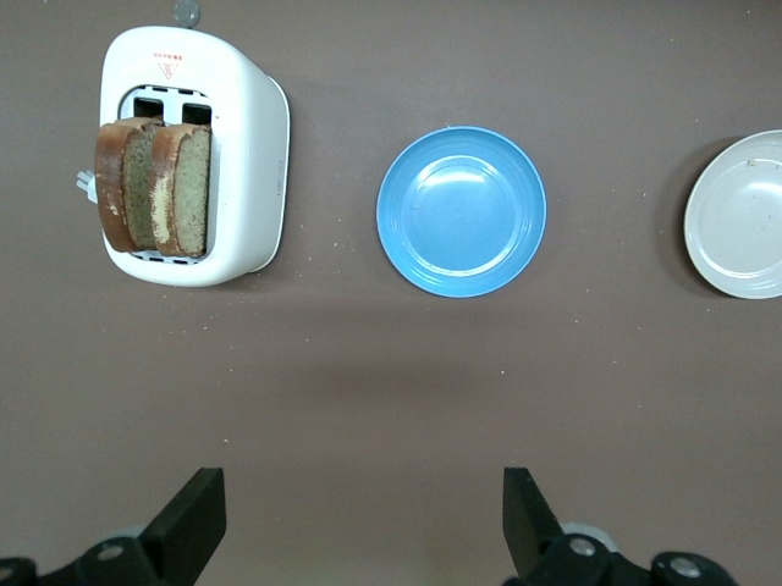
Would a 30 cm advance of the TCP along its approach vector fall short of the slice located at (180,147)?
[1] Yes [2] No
2
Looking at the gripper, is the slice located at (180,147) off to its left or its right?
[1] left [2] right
1
